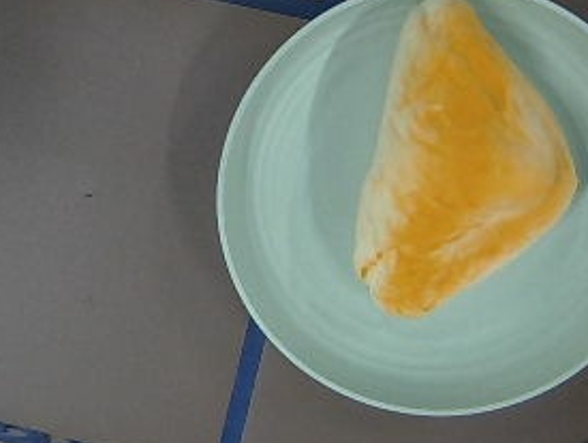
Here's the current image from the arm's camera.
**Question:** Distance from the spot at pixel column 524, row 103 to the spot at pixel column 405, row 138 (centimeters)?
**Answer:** About 5.2 centimeters apart.

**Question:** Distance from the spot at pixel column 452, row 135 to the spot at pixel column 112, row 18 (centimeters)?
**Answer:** About 16.3 centimeters apart.

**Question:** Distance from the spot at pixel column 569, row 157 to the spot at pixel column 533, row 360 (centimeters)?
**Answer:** About 9.8 centimeters apart.

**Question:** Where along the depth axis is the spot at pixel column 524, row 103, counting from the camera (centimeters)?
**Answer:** 42.3 centimeters.

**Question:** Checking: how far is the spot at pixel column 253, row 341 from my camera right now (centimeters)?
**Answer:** The camera is 48.7 centimeters from the spot at pixel column 253, row 341.

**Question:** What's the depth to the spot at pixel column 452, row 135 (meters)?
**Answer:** Roughly 0.415 meters.

